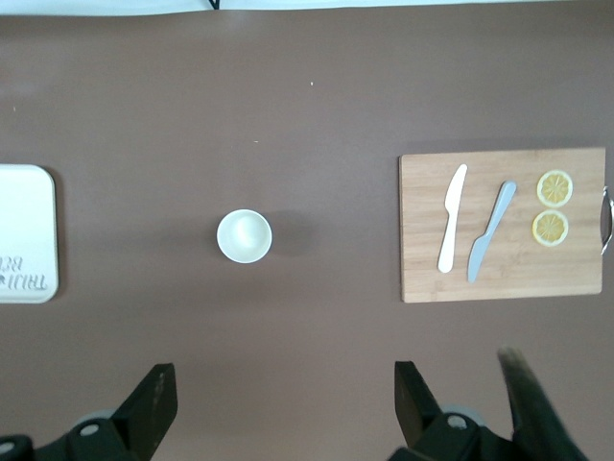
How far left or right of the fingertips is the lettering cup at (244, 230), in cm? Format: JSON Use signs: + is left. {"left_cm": 9.0}
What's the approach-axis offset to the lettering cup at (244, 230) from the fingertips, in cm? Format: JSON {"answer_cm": 44.0}
